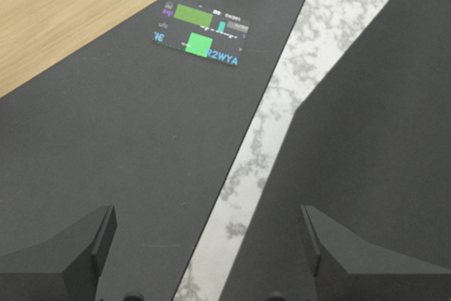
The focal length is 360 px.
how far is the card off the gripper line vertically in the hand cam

11 mm up

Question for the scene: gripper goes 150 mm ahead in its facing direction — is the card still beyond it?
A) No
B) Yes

B)

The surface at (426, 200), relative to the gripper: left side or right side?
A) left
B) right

B)

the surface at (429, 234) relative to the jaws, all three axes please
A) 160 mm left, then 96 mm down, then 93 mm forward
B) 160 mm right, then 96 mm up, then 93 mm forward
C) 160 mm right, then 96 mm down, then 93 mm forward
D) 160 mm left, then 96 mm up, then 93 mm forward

C)

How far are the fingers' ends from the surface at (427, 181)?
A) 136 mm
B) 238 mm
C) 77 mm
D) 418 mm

B)

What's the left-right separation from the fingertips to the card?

8 mm left

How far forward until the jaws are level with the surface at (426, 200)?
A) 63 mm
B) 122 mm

B)

